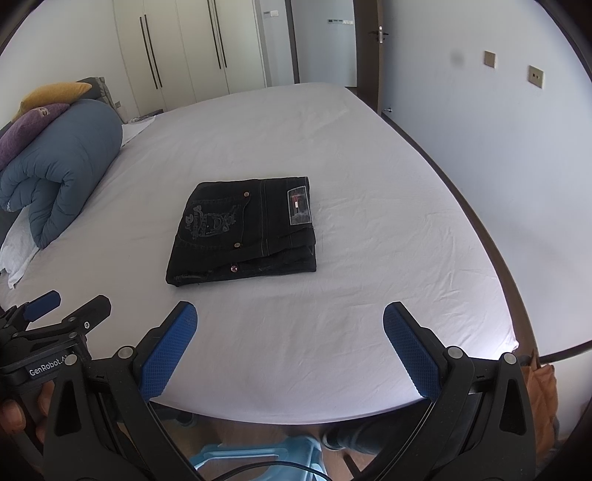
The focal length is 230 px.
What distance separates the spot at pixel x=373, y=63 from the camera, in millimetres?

I'd estimate 1805 mm.

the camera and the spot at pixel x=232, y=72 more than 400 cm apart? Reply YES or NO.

NO

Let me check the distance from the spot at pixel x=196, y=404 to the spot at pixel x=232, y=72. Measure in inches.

Approximately 109.3 in.

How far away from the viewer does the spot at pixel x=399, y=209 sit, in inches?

Depth: 16.8 in.

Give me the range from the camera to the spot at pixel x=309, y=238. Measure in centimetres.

It's 37.2 cm away.

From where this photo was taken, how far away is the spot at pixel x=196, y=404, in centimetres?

I'd say 23.3 cm.

